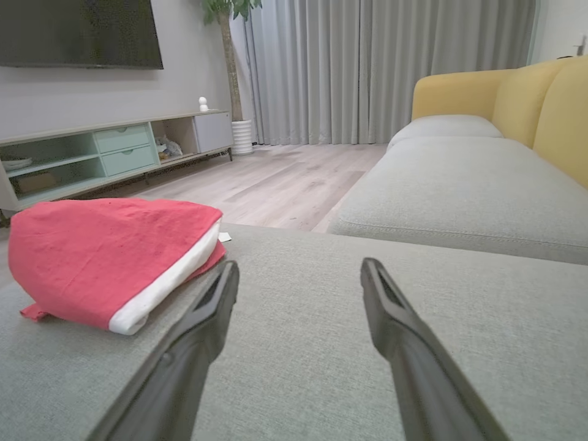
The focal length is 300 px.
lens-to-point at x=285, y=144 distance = 405 cm.
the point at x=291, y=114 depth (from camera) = 388 cm.
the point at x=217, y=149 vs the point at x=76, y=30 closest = The point at x=76, y=30.
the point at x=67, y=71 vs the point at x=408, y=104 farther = The point at x=408, y=104.
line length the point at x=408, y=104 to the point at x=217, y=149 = 209 cm.
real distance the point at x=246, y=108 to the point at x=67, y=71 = 211 cm.
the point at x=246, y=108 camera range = 390 cm.
